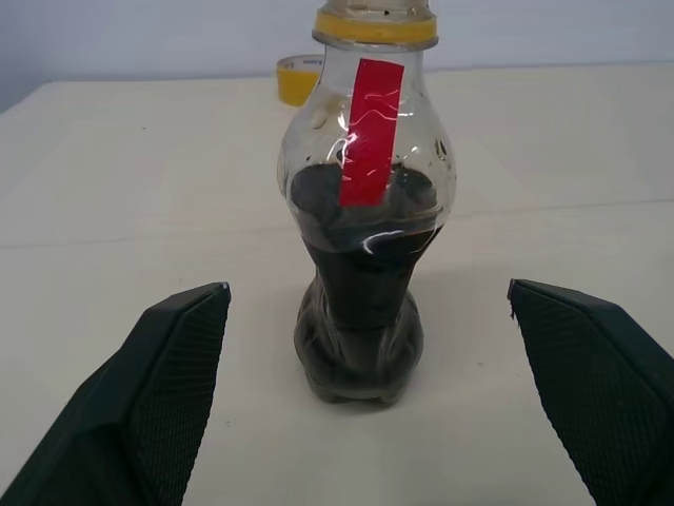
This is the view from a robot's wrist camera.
From the lens, point (198, 385) is about 0.080 metres away.
Of point (567, 317) and point (401, 329), the camera is closer to point (567, 317).
From where the picture was taken, point (583, 325) is about 0.075 metres away.
Seen from the camera, point (198, 305) lies at a depth of 0.083 metres.
From the lens, point (621, 408) is about 0.066 metres away.
From the viewpoint of this photo, point (401, 346) is 0.171 metres away.
Measured point to point, point (198, 305) and point (567, 317) are 0.072 metres apart.
